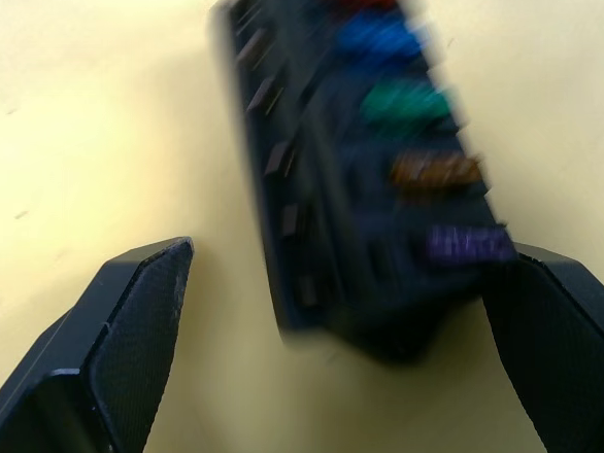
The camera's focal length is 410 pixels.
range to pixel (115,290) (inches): 3
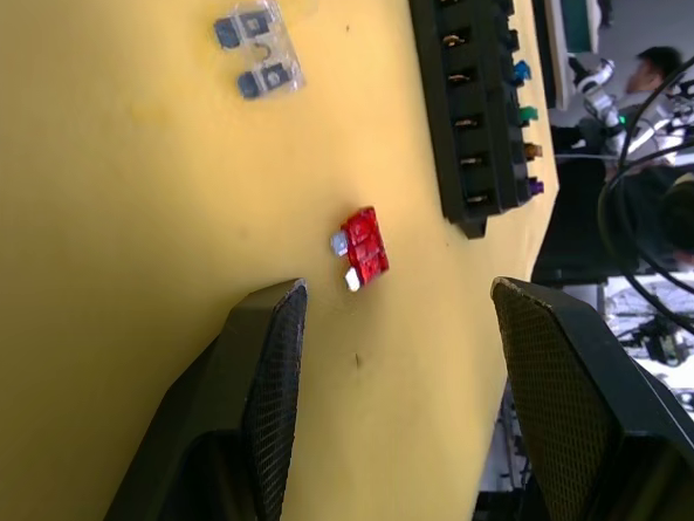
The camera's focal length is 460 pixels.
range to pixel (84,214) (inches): 3
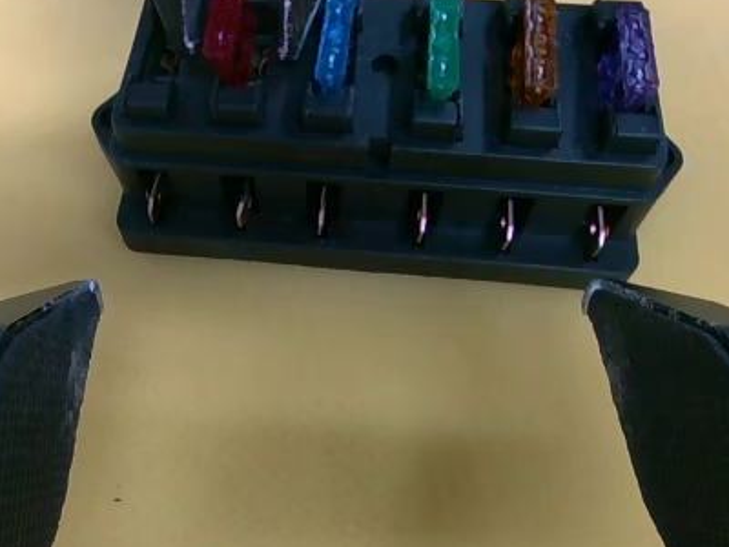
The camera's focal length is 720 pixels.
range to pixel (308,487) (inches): 5
